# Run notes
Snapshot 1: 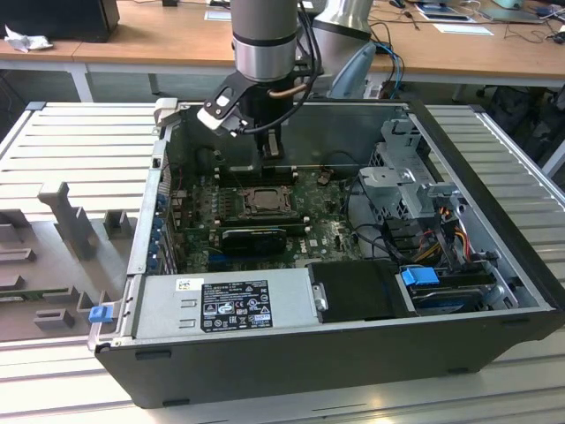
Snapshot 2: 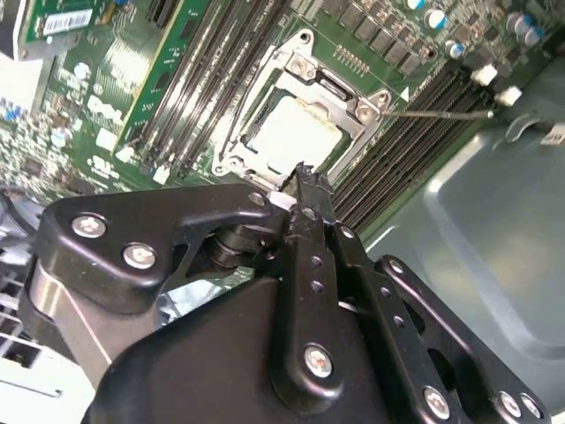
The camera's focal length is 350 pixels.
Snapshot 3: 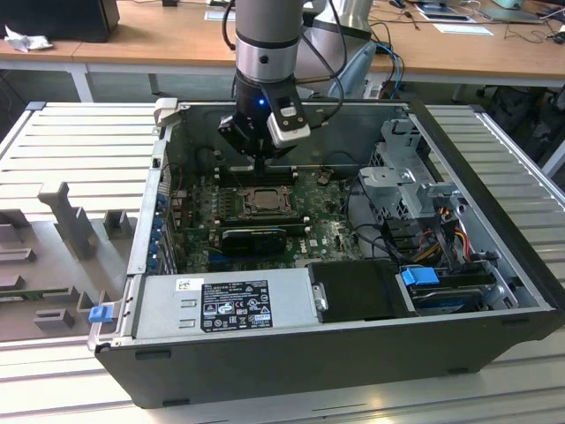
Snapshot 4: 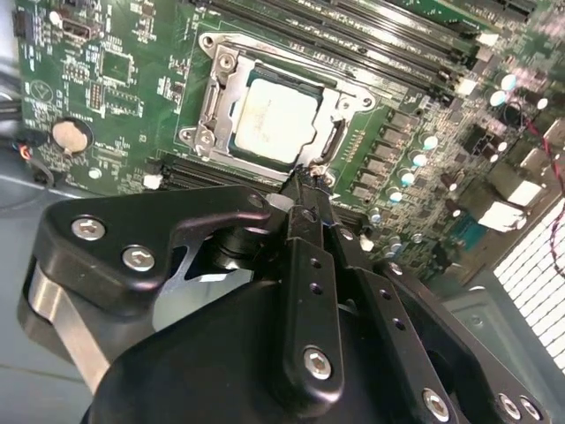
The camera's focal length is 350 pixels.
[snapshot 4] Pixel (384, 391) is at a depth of 70 mm.
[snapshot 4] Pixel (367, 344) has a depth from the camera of 81 mm.
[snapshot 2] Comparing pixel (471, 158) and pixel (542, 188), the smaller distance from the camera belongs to pixel (542, 188).
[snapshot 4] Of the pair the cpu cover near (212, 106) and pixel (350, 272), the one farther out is the cpu cover near (212, 106).
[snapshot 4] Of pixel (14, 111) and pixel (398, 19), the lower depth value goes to pixel (398, 19).
